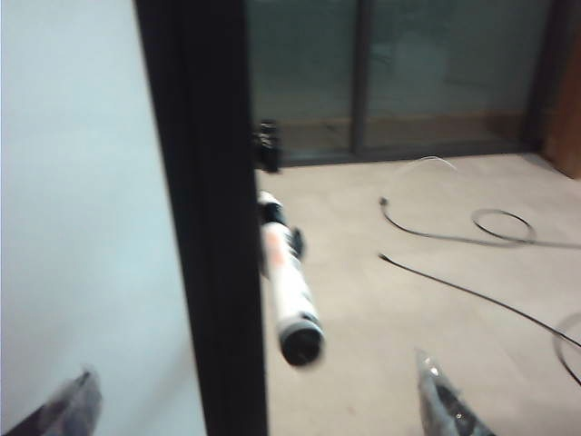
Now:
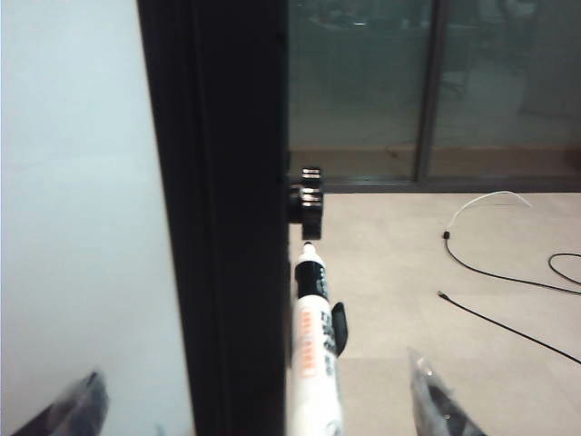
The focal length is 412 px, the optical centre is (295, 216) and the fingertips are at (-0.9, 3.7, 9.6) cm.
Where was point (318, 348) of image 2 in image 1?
[285, 254]
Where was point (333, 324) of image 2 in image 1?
[294, 241]
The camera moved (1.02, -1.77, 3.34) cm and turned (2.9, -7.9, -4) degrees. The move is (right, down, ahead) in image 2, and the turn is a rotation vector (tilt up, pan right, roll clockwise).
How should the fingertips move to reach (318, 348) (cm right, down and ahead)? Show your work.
Match in image 1: (285, 254)
Lens distortion: small
Without the rotation = (285, 254) rotated by (-2.9, 7.9, 4) degrees = (339, 277)
Shift in y = 277 - 348 = -71 px
Pixels from centre = 277 - 216 = 61 px
Depth = (focal length * move down - pixels from centre * move ahead) / shift = (412 * (-1.77) - 61 * 3.34) / (-71) = (-729.24 - 203.74) / (-71) = -932.98 / (-71) = 13.1 cm
Right of the camera = (x - centre x) * depth / focal length = (318 - 295) * 13.1 / 412 = 0.7 cm
Down from the camera = (y - centre y) * depth / focal length = (348 - 216) * 13.1 / 412 = 4.2 cm
Offset = (right, down, depth) - fingertips = (0.7, 4.2, 13.1) - (-0.9, 3.7, 9.6) = (1.6, 0.5, 3.5) cm
Between the fingers? no
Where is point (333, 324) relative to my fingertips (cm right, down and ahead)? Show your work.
Match in image 1: (294, 241)
Lens distortion: small
Without the rotation = (294, 241) rotated by (-2.9, 7.9, 4) degrees = (349, 264)
Shift in y = 264 - 324 = -60 px
Pixels from centre = 264 - 216 = 48 px
Depth = (focal length * move down - pixels from centre * move ahead) / shift = (412 * (-1.77) - 48 * 3.34) / (-60) = (-729.24 - 160.32) / (-60) = -889.56 / (-60) = 14.8 cm
Right of the camera = (x - centre x) * depth / focal length = (333 - 295) * 14.8 / 412 = 1.4 cm
Down from the camera = (y - centre y) * depth / focal length = (324 - 216) * 14.8 / 412 = 3.9 cm
Offset = (right, down, depth) - fingertips = (1.4, 3.9, 14.8) - (-0.9, 3.7, 9.6) = (2.3, 0.2, 5.2) cm
Between the fingers? no
